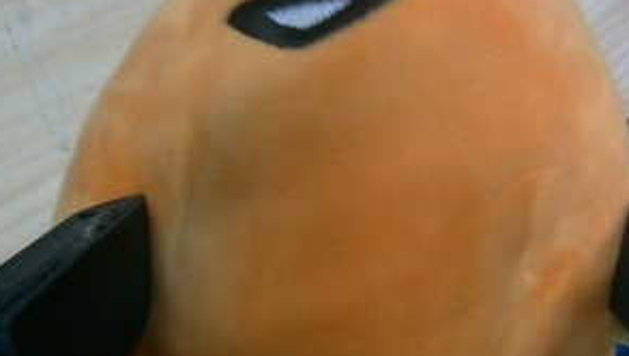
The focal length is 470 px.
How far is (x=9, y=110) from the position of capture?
194 mm

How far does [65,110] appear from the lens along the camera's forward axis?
0.624 ft

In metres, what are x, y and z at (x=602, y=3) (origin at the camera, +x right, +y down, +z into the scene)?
(0.108, -0.066, 0.171)

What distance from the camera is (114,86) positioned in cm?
18.0

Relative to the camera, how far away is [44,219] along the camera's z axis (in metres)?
0.177

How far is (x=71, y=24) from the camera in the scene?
0.203 m

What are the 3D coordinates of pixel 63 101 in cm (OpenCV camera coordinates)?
(-10.0, -3.0, 19.2)

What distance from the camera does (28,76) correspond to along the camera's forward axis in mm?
198

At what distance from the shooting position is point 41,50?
0.201 m

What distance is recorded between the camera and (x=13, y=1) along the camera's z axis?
0.211 metres

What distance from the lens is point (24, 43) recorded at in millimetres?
203
